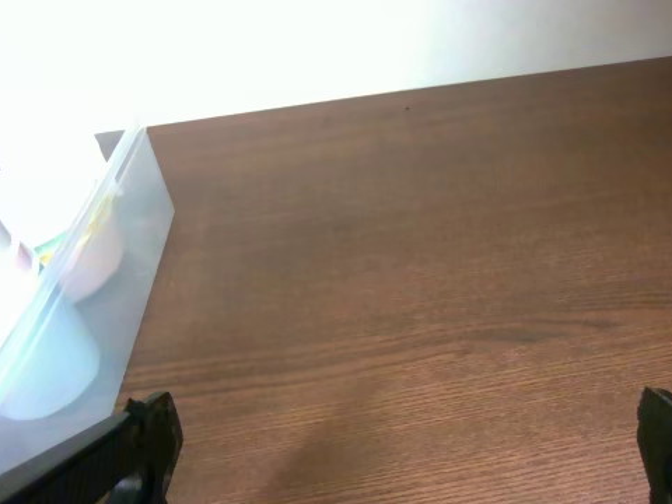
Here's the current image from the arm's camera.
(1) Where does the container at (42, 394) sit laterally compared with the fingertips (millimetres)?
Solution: For the container at (42, 394): 167 mm to the left.
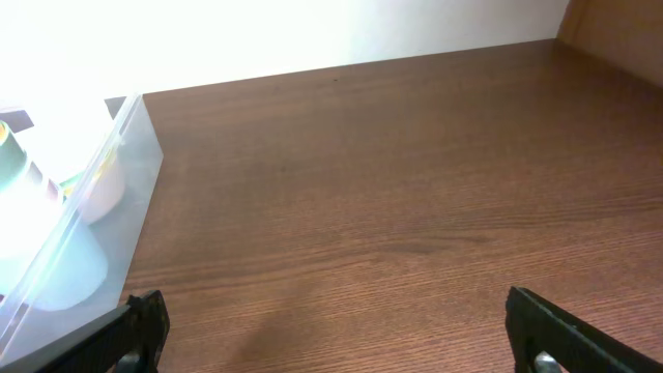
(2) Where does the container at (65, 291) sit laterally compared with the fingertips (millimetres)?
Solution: For the container at (65, 291): 167 mm to the left.
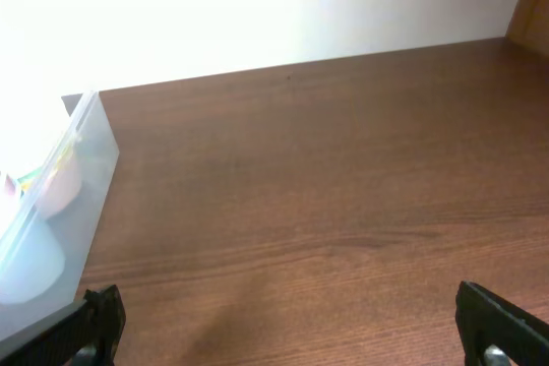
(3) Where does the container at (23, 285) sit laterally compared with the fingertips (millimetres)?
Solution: For the container at (23, 285): 167 mm to the left.
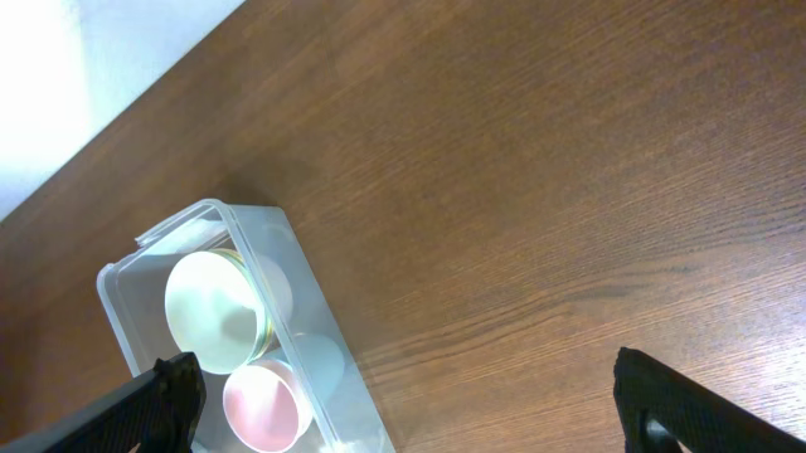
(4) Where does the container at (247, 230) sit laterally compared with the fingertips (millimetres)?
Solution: For the container at (247, 230): 135 mm to the left.
